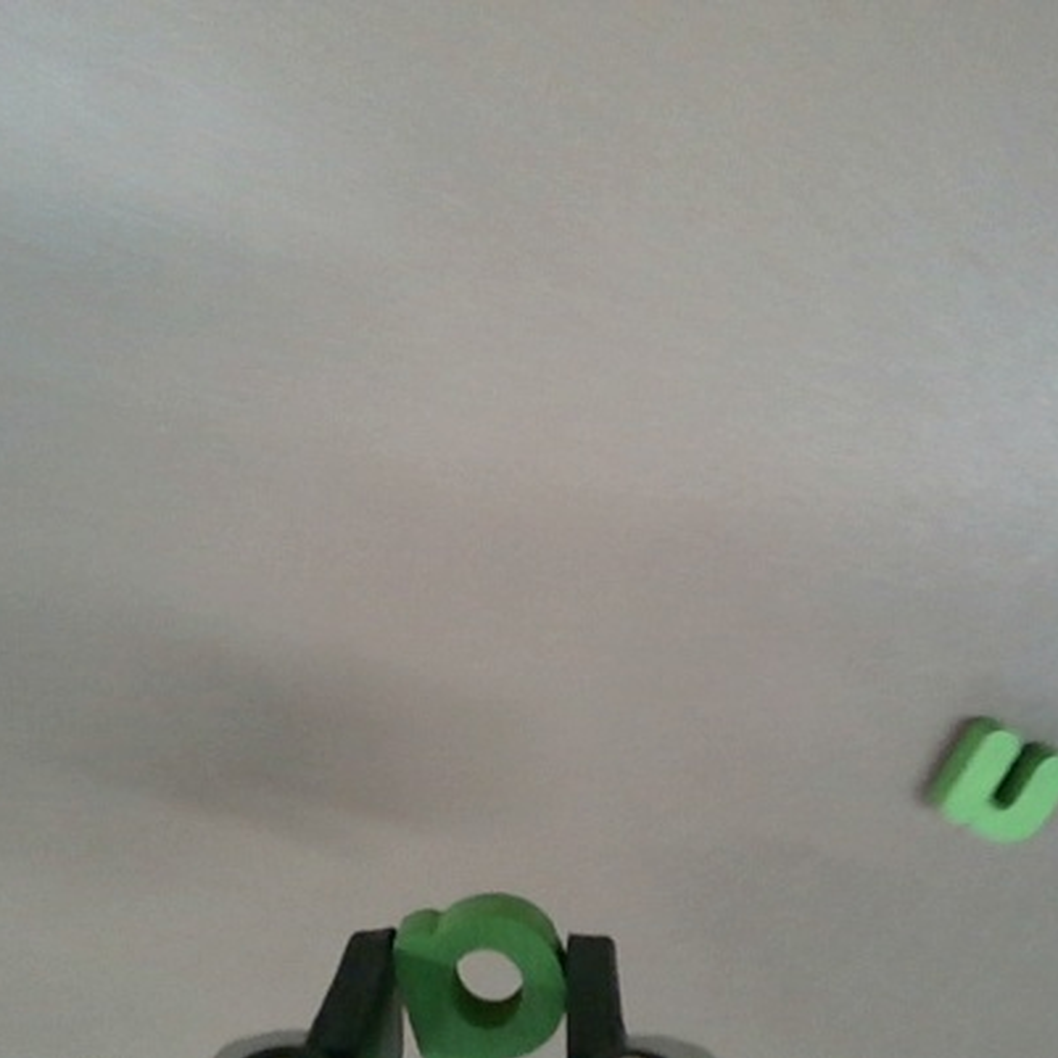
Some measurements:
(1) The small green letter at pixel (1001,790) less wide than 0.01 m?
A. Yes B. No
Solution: B
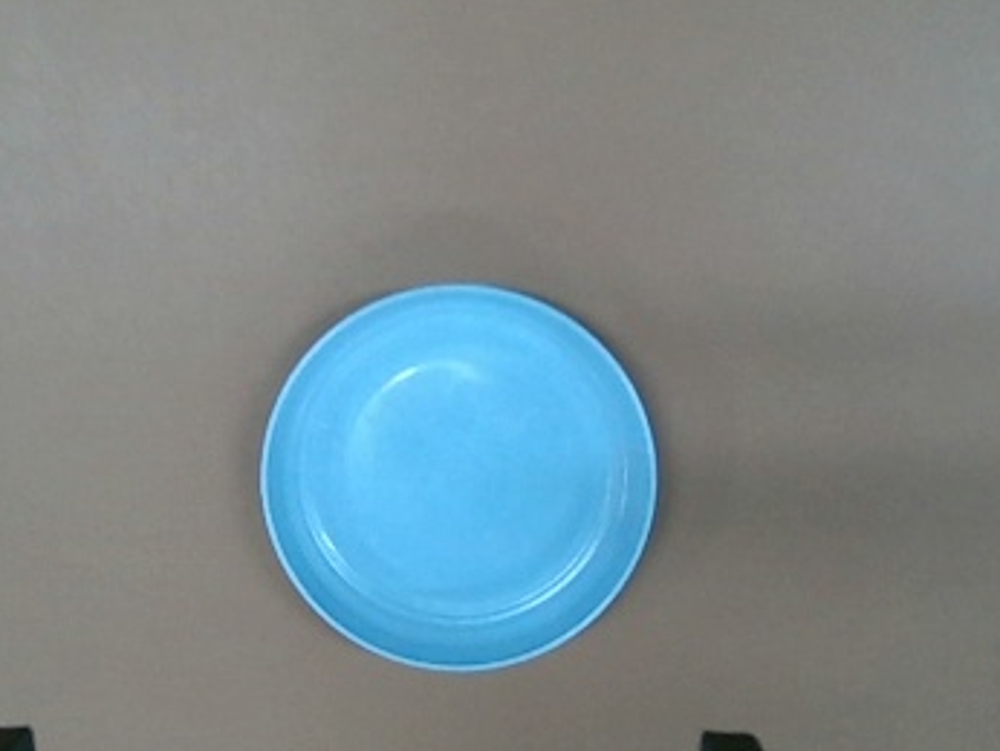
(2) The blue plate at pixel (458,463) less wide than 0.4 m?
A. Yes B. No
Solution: A
